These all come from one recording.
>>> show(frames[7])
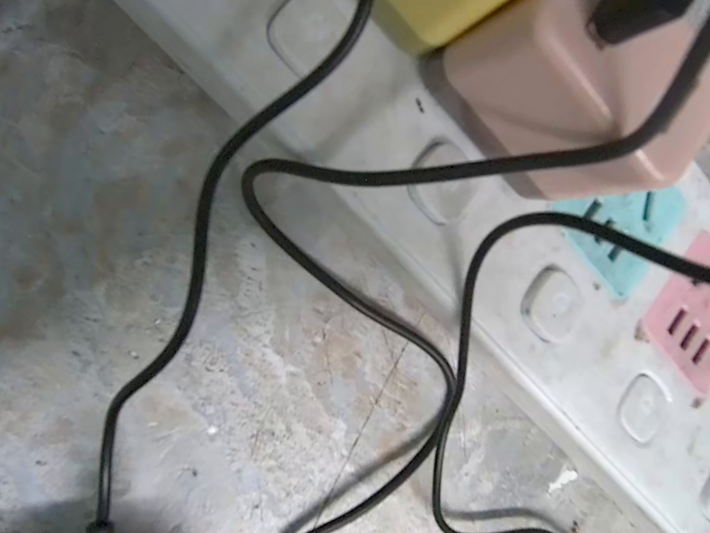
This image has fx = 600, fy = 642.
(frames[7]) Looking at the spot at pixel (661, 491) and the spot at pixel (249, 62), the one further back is the spot at pixel (661, 491).
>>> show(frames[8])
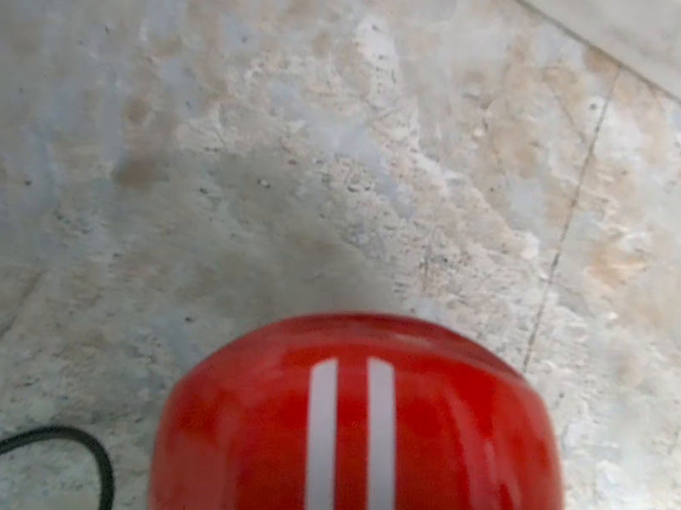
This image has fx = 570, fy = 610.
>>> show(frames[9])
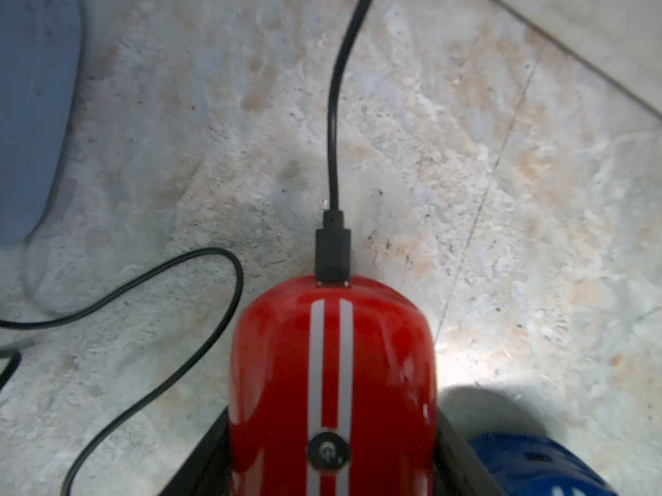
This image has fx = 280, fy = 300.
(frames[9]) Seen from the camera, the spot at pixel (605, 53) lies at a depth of 8.7 centimeters.
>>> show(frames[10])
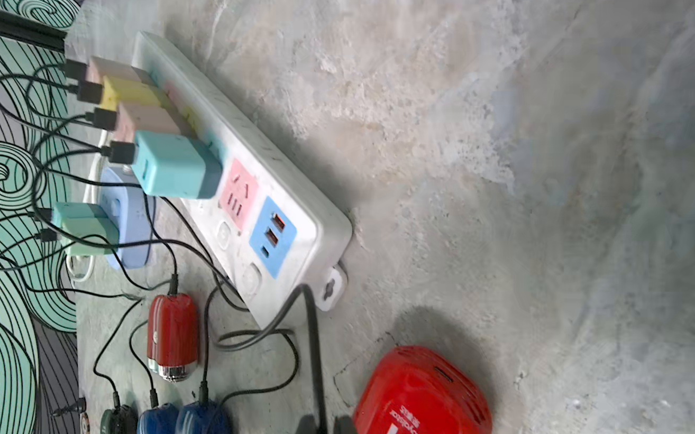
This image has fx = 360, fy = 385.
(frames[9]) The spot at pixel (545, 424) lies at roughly 10.7 centimeters from the camera.
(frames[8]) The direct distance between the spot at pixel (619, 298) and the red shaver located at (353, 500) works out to 8.0 centimeters.
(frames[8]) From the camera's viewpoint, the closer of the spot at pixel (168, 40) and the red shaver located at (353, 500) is the red shaver located at (353, 500).
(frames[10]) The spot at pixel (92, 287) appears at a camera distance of 51.9 centimeters.
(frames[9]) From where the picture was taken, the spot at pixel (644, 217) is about 10.0 centimeters away.
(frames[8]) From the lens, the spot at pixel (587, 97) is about 11.7 centimeters away.
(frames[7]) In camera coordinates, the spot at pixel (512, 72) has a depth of 10.3 centimeters.
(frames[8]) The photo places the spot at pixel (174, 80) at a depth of 11.4 centimeters.
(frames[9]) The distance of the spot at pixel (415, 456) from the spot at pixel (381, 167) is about 7.9 centimeters.
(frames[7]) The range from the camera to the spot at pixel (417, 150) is 13.5 centimeters.
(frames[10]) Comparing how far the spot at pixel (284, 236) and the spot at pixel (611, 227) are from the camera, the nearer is the spot at pixel (611, 227).
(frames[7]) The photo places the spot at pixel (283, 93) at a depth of 12.0 centimeters.
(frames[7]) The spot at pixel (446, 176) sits 11.4 centimeters from the camera.
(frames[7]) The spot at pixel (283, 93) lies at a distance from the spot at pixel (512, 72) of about 4.5 centimeters.
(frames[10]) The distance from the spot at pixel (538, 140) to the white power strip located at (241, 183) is 15.9 centimeters.
